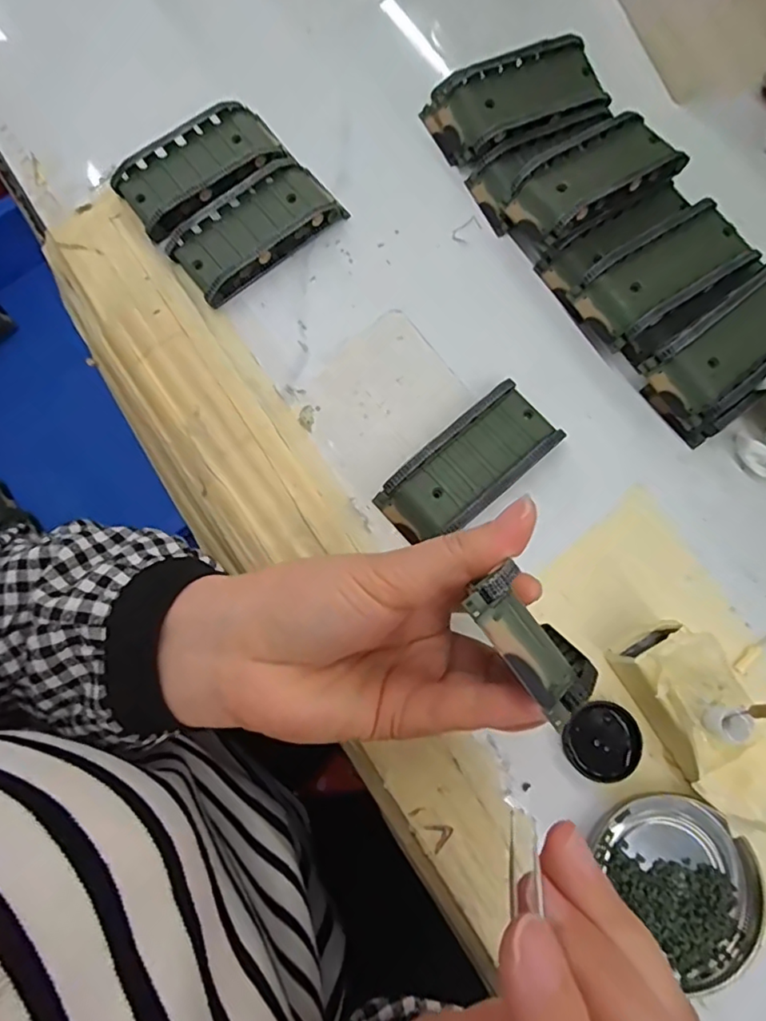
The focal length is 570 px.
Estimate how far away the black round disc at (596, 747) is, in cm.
27.2
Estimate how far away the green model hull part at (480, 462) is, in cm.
29.6
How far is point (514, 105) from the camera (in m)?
0.328
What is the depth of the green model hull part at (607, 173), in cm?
32.4
